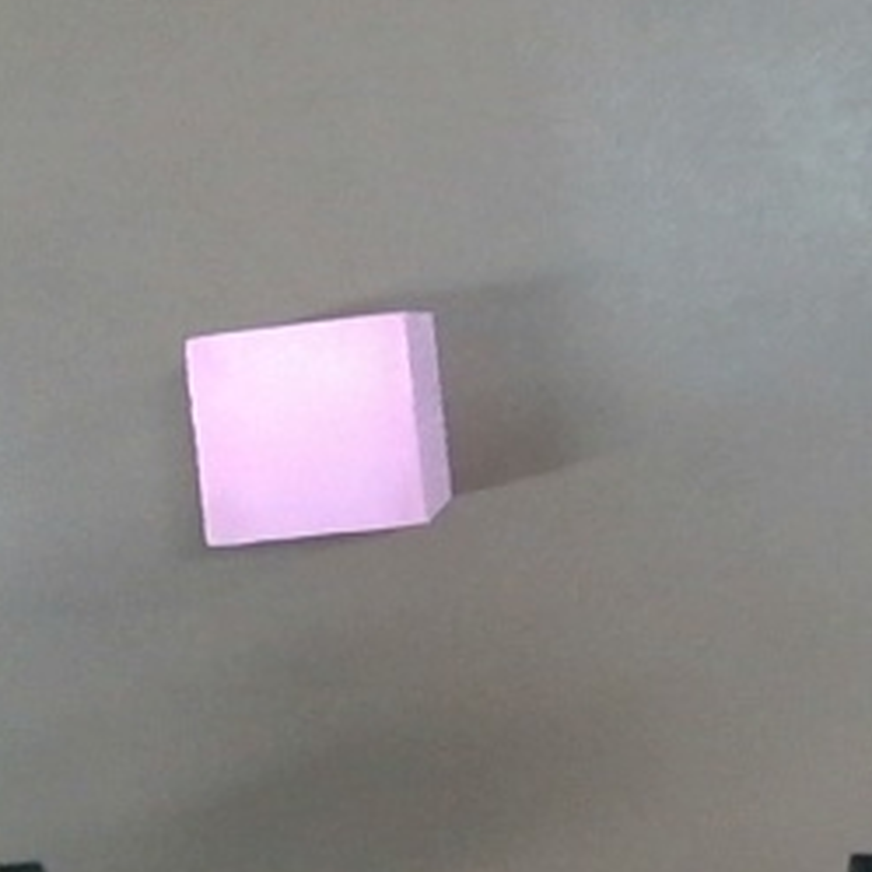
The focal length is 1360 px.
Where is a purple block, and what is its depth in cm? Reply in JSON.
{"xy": [313, 414], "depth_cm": 37.1}
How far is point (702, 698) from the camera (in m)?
0.430
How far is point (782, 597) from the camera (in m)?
0.426
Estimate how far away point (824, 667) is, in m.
0.427
